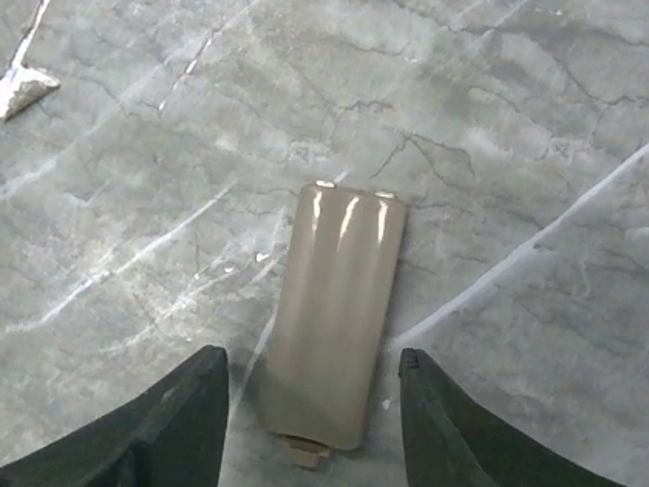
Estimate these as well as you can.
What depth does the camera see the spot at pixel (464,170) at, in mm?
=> 148 millimeters
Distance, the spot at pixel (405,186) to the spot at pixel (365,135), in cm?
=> 1.4 centimeters
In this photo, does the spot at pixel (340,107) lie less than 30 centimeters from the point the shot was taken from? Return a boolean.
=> True
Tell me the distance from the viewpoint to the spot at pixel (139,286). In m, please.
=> 0.157 meters
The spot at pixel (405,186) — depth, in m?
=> 0.149 meters
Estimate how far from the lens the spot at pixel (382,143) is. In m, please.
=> 0.149 meters
